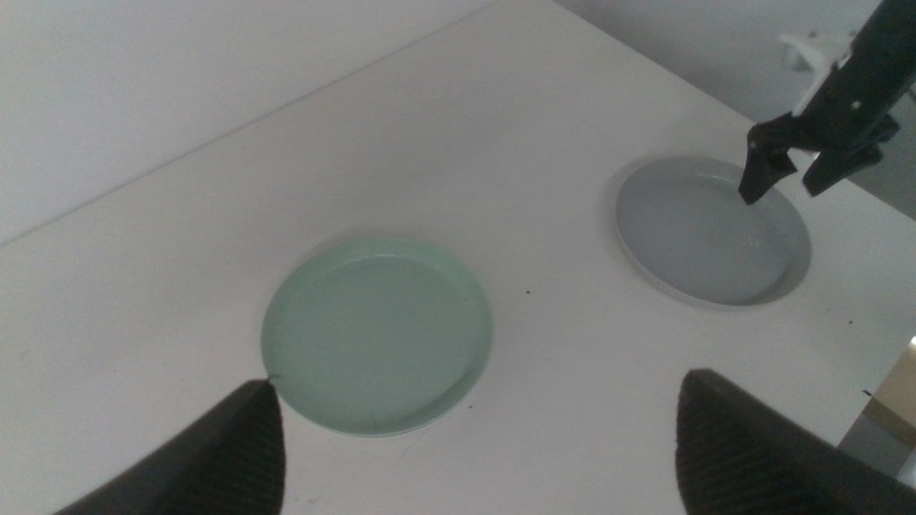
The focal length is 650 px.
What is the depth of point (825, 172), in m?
0.545
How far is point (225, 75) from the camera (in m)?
0.636
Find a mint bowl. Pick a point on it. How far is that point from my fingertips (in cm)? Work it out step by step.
Where the fingertips would meet: pixel (485, 416), depth ~ 11.9 cm
Mint bowl: pixel (381, 334), depth ~ 54.6 cm
Ahead = object depth - fingertip depth = 54.6 - 11.9 = 42.7 cm
Right of the fingertips ~ -7.4 cm
Down from the fingertips ~ 3.3 cm
Straight-line distance = sqrt(ahead**2 + right**2 + down**2) = sqrt(42.7**2 + (-7.4)**2 + 3.3**2) = 43.5 cm
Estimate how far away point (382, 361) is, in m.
0.530
